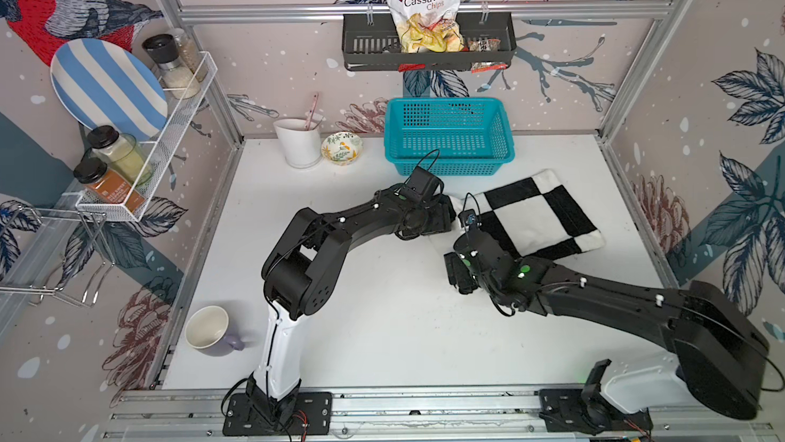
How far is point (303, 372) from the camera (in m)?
0.82
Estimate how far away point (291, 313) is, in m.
0.55
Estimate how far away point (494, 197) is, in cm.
106.5
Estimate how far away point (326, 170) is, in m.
1.15
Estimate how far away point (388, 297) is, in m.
0.91
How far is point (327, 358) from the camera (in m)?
0.83
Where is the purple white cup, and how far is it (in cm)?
(210, 322), 77.8 cm
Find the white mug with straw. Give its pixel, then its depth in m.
(299, 137), 1.062 m
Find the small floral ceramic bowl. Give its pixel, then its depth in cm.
(342, 149), 119.3 cm
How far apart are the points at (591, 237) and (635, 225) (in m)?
0.17
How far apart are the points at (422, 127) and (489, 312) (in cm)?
60.0
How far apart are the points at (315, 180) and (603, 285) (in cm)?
81.7
